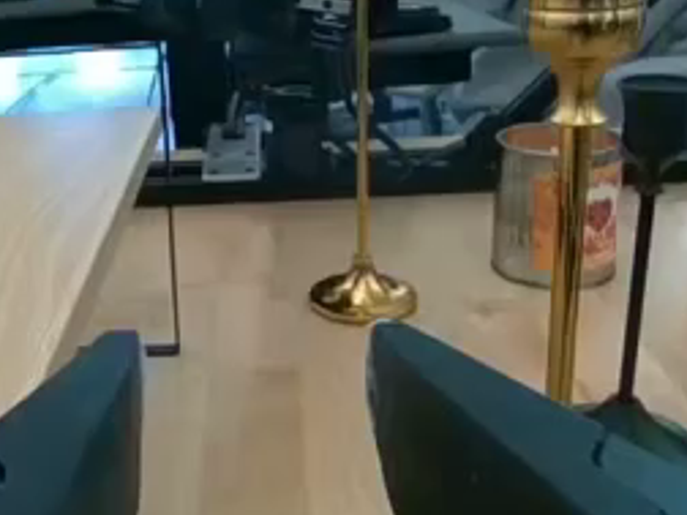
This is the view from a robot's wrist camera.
Roughly how far is the spot at pixel <39, 170> from the spot at pixel <290, 366> in the actual scene? Reply in plain English.
Around 0.200 meters.
Please report the distance between the lens and the spot at pixel <617, 461>. Reply in plain English.
Looks like 0.076 meters.
Find out if the spot at pixel <290, 366> is farther than 0.2 meters from the camera
Return a boolean.
True
By what amount is the spot at pixel <527, 271> deeper than the spot at pixel <39, 170>? Reply in plain English.
0.247 meters more distance.
What's the distance from my viewpoint to the spot at pixel <85, 153>? Reply in plain English.
Maybe 0.370 meters.
Which has the larger depth value, the spot at pixel <132, 366> or the spot at pixel <208, 388>? Reply in plain English.
The spot at pixel <208, 388> is more distant.
